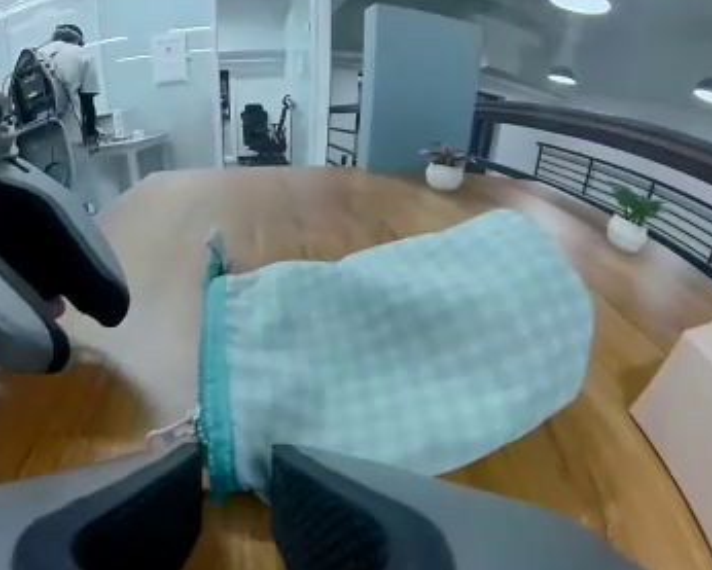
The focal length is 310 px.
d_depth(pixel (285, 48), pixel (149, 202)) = 395.6 centimeters
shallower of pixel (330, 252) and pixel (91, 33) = pixel (330, 252)
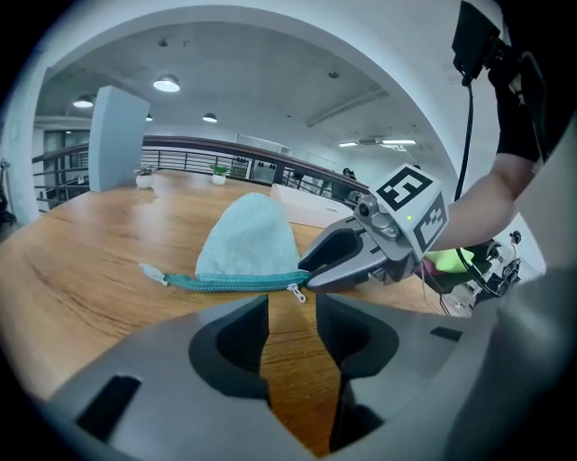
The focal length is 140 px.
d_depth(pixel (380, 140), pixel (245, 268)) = 338.4 centimeters
